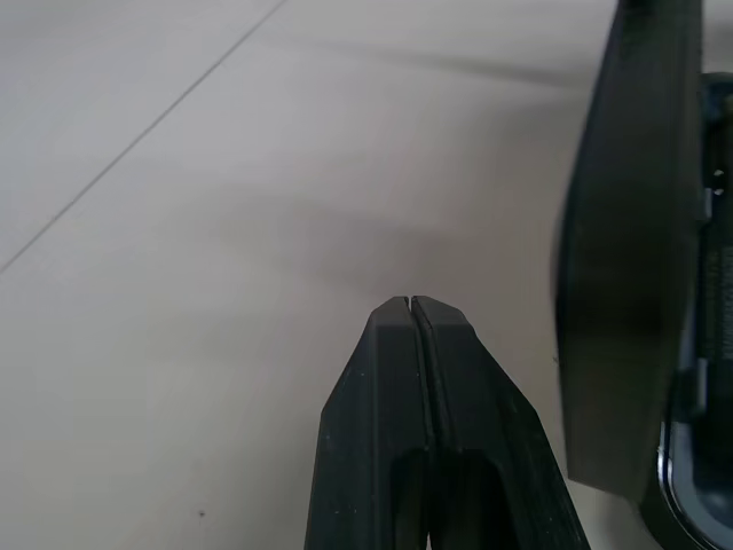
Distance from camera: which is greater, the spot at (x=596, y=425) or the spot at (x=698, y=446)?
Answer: spot at (x=698, y=446)
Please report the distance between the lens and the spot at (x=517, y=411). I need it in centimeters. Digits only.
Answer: 6.4
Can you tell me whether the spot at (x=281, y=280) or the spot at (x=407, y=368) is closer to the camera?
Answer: spot at (x=407, y=368)
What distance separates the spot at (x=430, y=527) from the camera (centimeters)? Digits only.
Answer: 6.2
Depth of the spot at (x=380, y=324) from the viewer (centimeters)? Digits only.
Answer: 7.6
